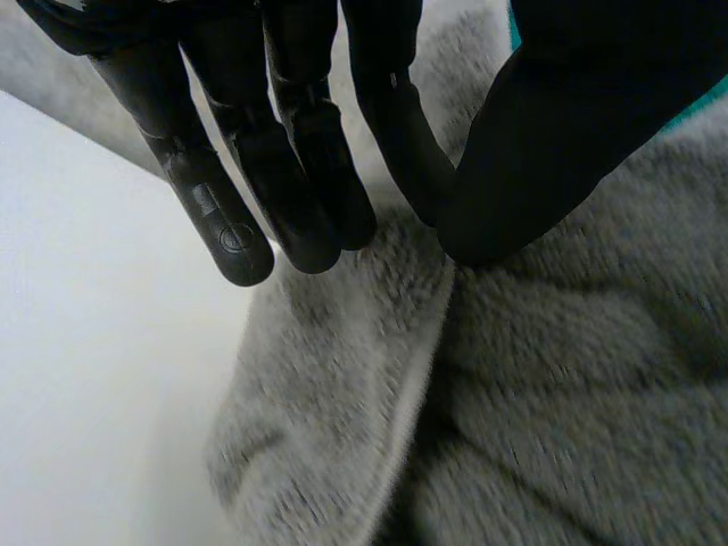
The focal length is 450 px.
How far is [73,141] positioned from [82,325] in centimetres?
20.1

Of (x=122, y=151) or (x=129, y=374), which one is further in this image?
(x=122, y=151)

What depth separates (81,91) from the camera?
0.46 m

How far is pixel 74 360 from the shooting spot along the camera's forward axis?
354mm

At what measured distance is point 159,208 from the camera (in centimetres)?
45.7

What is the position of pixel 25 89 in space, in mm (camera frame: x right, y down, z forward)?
(-345, -191, 450)

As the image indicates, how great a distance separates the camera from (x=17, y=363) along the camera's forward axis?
333 mm

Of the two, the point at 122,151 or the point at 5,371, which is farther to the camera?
the point at 122,151

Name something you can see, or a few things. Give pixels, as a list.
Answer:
- grey cloth (546, 397)

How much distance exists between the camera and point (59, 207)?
0.39m

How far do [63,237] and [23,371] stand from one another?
11.5cm

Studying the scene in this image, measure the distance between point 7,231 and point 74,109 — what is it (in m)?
0.17

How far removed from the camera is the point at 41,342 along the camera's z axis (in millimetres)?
346

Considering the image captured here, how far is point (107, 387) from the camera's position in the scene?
1.180 feet

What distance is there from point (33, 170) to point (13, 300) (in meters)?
0.13

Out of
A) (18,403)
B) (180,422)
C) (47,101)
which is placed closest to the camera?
(18,403)

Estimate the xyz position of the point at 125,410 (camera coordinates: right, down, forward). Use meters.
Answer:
(-0.195, 0.108, 0.361)

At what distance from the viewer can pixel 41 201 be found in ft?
1.25
